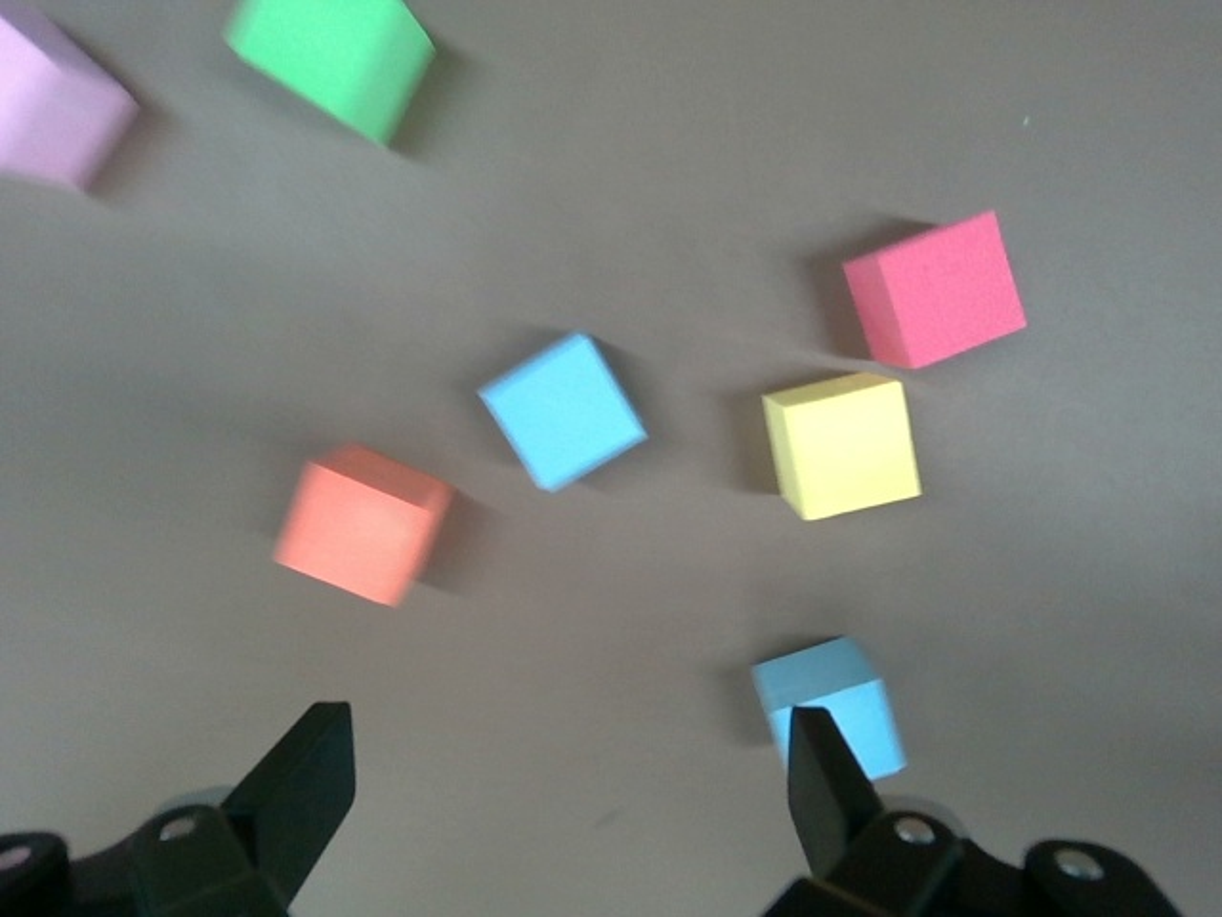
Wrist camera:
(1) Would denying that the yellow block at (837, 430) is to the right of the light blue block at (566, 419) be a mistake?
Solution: yes
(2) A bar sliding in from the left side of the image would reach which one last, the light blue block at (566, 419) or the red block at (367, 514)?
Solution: the light blue block
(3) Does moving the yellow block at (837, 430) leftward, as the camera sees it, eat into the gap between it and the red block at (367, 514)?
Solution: yes
